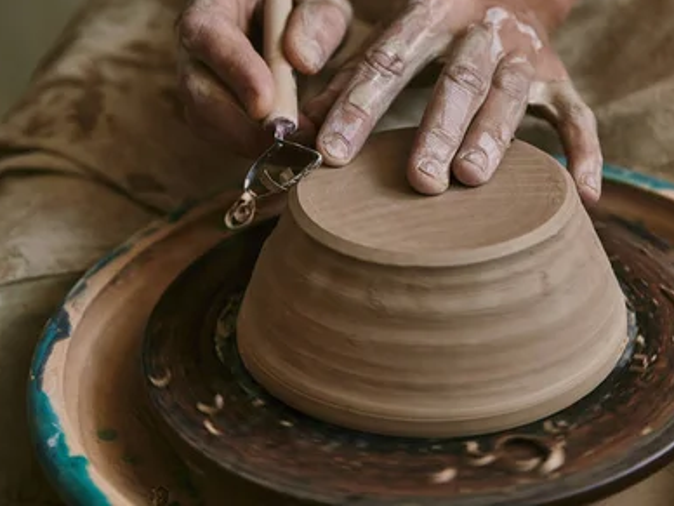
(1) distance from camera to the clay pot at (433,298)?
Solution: 74.5 cm
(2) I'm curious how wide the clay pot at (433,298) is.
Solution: 17.0 cm
